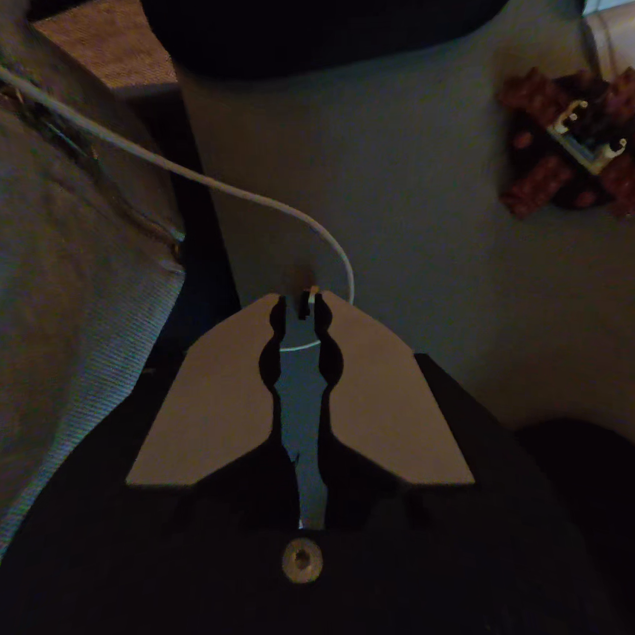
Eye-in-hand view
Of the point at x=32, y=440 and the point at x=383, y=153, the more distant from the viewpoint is the point at x=383, y=153.
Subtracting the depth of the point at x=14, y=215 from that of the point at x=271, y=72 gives 2.9 in.
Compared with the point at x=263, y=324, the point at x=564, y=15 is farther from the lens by 2.9 in.
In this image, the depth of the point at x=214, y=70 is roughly 6.4 in.
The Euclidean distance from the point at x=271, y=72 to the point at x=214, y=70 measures 1.1 in.
